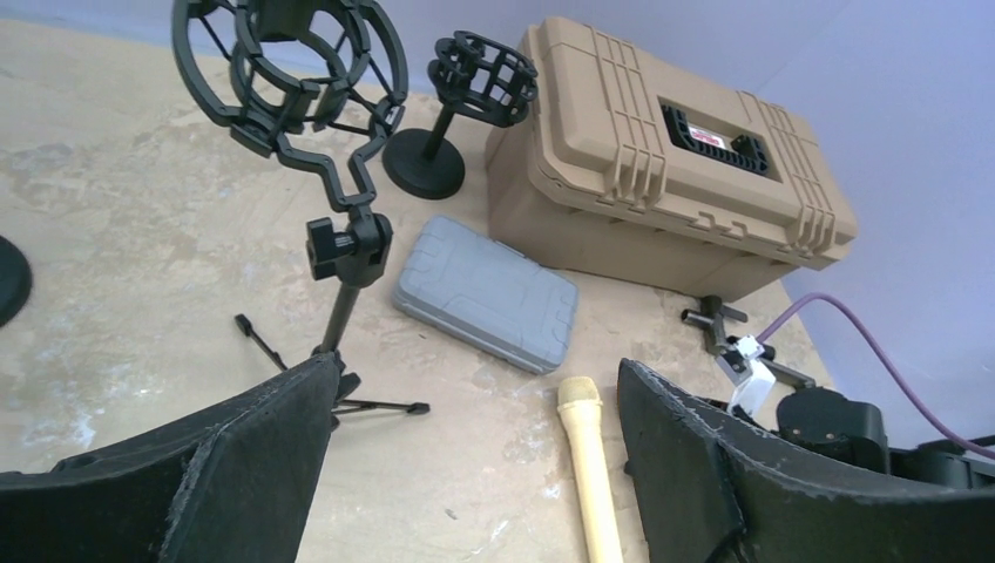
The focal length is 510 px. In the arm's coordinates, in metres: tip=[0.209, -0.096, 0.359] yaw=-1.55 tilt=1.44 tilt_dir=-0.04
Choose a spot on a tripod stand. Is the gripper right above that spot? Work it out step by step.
Tripod stand: at (346, 252)
Going straight down, the gripper lands at: (329, 528)
Offset right in the picture ≈ -0.041 m, ignoring height (the point only appears right of the landing spot because of the viewpoint)
Offset up in the picture ≈ 0.064 m
Picture right, in the arm's axes = (cos(yaw), sin(yaw)) = (cos(-1.55), sin(-1.55)) = (0.021, -1.000)
Picture up, in the arm's axes = (-sin(yaw), cos(yaw)) = (1.000, 0.021)
Move = offset right × picture right + offset up × picture up = -0.041 × (0.021, -1.000) + 0.064 × (1.000, 0.021) = (0.063, 0.042) m
New position = tip + move = (0.209, -0.096) + (0.063, 0.042) = (0.272, -0.054) m
Length of the move = √(0.063² + 0.042²) = 0.076 m
Lined up (within 0.02 m)? 0.076 ≥ 0.02, so no
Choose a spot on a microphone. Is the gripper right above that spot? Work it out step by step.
Microphone: at (579, 407)
Going straight down, the gripper lands at: (329, 528)
Offset right in the picture ≈ 0.227 m
Offset up in the picture ≈ 0.122 m
Picture right, in the arm's axes = (cos(yaw), sin(yaw)) = (cos(-1.55), sin(-1.55)) = (0.021, -1.000)
Picture up, in the arm's axes = (-sin(yaw), cos(yaw)) = (1.000, 0.021)
Move = offset right × picture right + offset up × picture up = 0.227 × (0.021, -1.000) + 0.122 × (1.000, 0.021) = (0.127, -0.224) m
New position = tip + move = (0.209, -0.096) + (0.127, -0.224) = (0.336, -0.320) m
Length of the move = √(0.127² + (-0.224)²) = 0.257 m
Lined up (within 0.02 m)? 0.257 ≥ 0.02, so no
